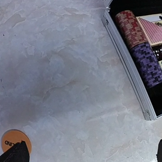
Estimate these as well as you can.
How much distance lies between the point at [51, 83] and the red deck at [156, 29], point to point?
Options: 13 centimetres | 22 centimetres | 38 centimetres | 7 centimetres
22 centimetres
Camera-to-red deck at [156, 29] range?
Options: 27 centimetres | 15 centimetres | 8 centimetres | 49 centimetres
27 centimetres
Order the point at [109, 34] and the point at [95, 109] by distance to the camera: which is closest?
Options: the point at [95, 109] | the point at [109, 34]
the point at [95, 109]
The point at [47, 160] and the point at [51, 83]: which one is nearer to the camera?
Options: the point at [47, 160] | the point at [51, 83]
the point at [47, 160]
What's the as-the-crow-flies distance from the point at [109, 34] to the point at [102, 61]?
Options: 6 centimetres | 2 centimetres | 10 centimetres | 3 centimetres
6 centimetres
Along the viewing direction, how far away is the point at [102, 61]?
Options: 13 centimetres | 53 centimetres | 27 centimetres
27 centimetres
Range to the point at [118, 13]?
Options: 25 centimetres | 3 centimetres | 12 centimetres | 6 centimetres
25 centimetres
